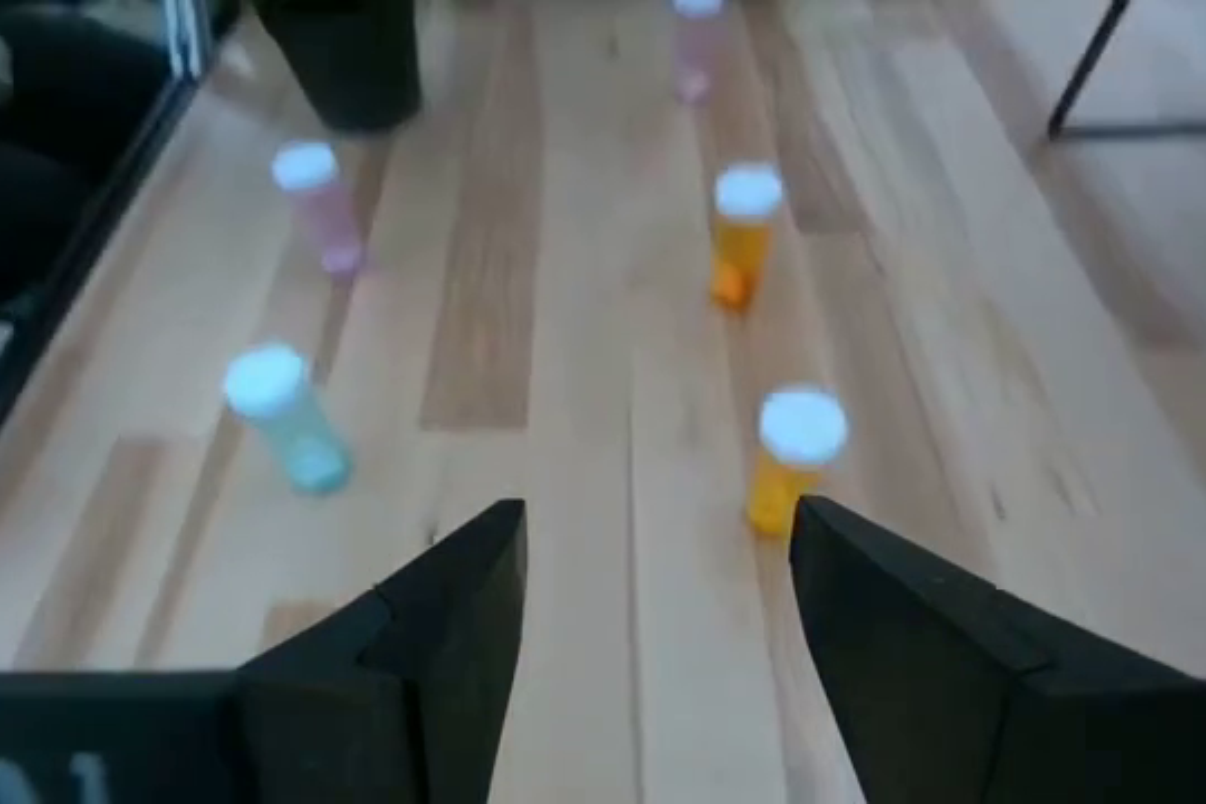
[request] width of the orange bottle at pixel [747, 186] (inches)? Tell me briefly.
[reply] 0.9 inches
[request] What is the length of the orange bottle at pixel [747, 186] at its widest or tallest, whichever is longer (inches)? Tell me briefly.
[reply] around 2.6 inches
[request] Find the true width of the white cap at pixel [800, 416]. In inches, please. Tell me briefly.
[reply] About 1.1 inches across.
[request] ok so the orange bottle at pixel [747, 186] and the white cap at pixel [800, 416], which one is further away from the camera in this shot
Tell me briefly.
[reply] the orange bottle
